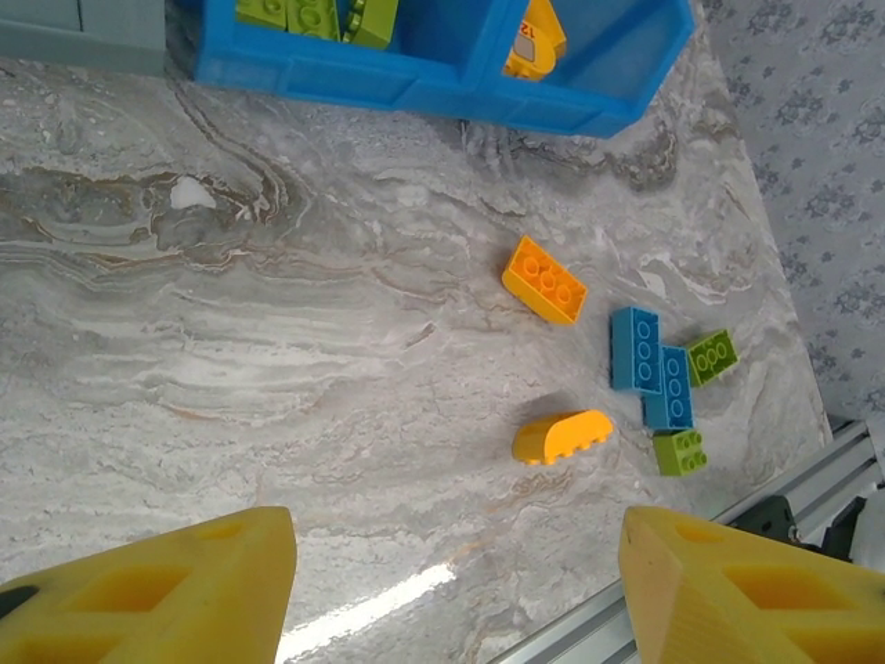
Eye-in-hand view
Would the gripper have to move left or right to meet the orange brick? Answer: right
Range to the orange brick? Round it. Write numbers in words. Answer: thirty-eight centimetres
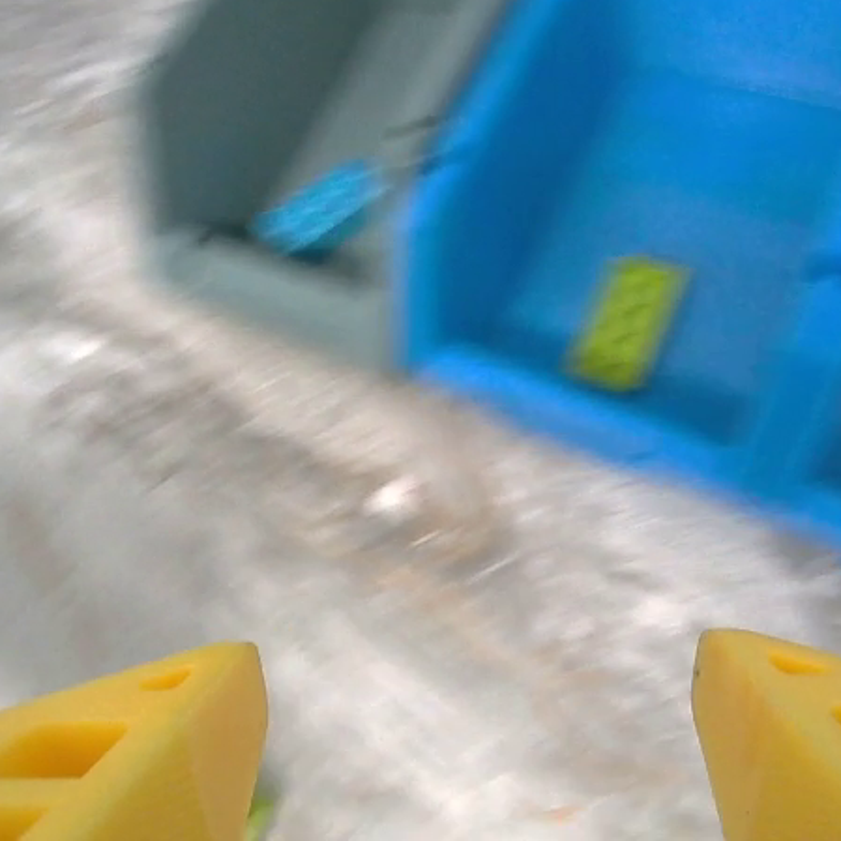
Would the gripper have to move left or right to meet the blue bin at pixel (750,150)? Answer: right
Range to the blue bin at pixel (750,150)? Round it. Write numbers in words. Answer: thirty-seven centimetres
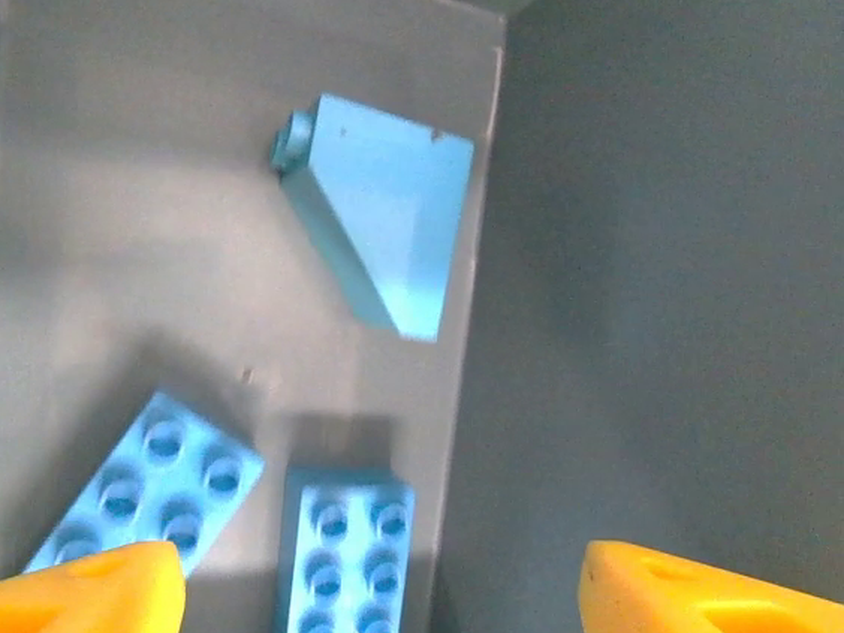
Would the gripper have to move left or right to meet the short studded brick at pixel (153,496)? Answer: left
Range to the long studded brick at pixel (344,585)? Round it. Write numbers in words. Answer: fifteen centimetres
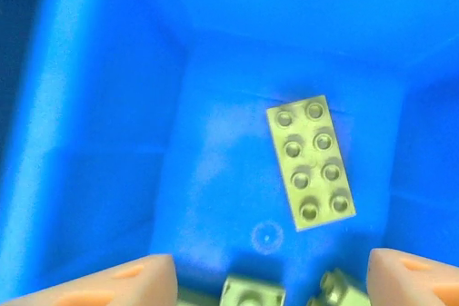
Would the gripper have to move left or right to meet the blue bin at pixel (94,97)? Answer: left
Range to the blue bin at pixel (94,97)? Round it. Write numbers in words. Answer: eleven centimetres
